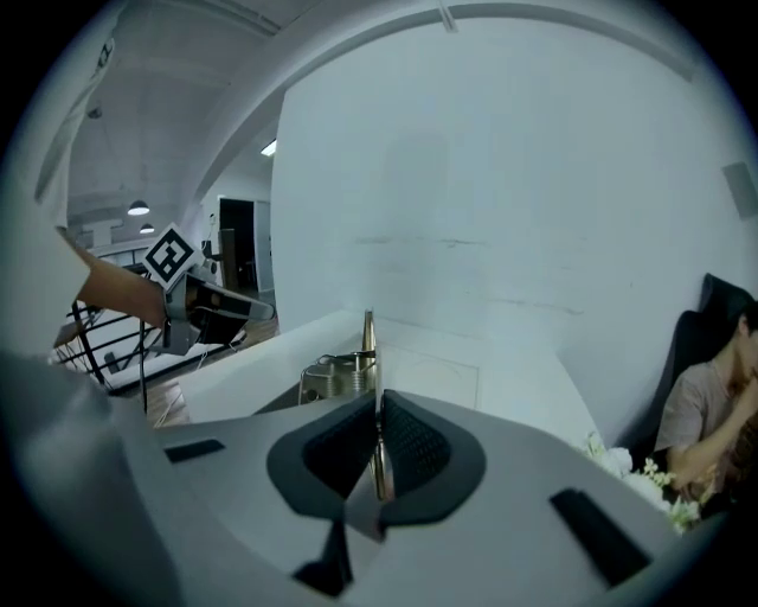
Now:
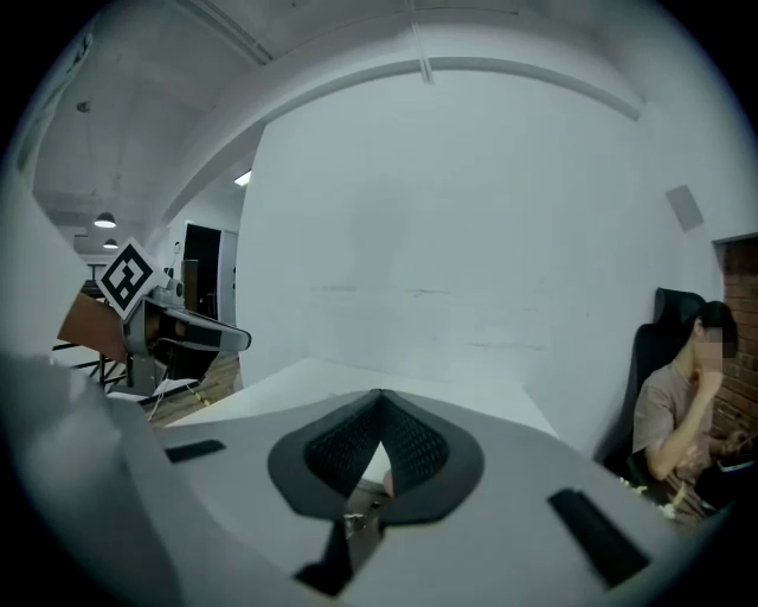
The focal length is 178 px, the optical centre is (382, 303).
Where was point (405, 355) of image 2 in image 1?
[437, 308]
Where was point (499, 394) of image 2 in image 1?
[531, 356]
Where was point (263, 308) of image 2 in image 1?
[298, 266]
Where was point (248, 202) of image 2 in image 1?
[276, 170]
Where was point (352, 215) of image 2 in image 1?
[383, 166]
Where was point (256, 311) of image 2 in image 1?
[292, 269]
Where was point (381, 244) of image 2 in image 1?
[414, 194]
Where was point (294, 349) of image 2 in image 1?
[328, 303]
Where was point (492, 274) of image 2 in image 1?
[532, 226]
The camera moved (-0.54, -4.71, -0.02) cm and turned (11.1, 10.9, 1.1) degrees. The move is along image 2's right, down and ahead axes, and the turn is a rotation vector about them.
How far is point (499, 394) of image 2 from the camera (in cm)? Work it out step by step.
In image 1: (531, 356)
Lens distortion: too large to triangulate
Depth by eye ≈ 46.5 cm
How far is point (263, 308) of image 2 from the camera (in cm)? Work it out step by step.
In image 1: (298, 266)
Lens distortion: too large to triangulate
Depth by eye ≈ 80.1 cm
